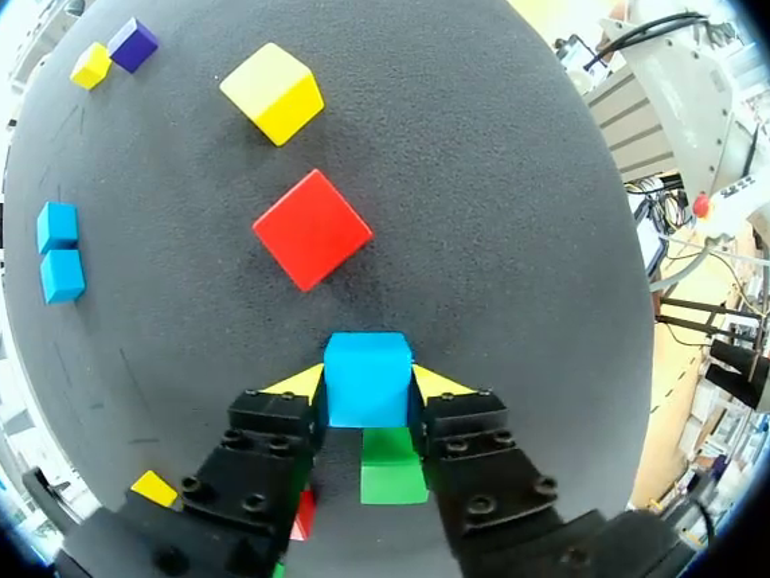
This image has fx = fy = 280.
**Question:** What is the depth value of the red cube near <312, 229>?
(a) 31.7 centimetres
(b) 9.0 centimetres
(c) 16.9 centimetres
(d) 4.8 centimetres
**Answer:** (b) 9.0 centimetres

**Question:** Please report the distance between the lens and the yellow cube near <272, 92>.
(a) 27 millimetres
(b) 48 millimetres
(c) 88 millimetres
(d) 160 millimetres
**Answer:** (c) 88 millimetres

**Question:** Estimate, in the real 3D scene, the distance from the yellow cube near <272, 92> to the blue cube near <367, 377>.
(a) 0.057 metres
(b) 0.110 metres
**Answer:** (b) 0.110 metres

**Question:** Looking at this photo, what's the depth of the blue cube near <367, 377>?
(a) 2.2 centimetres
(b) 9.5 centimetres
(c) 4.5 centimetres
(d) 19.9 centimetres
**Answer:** (b) 9.5 centimetres

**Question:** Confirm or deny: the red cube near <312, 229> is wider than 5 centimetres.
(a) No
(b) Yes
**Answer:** (a) No

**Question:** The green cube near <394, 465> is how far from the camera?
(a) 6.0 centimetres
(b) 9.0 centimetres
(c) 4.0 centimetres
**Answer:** (b) 9.0 centimetres

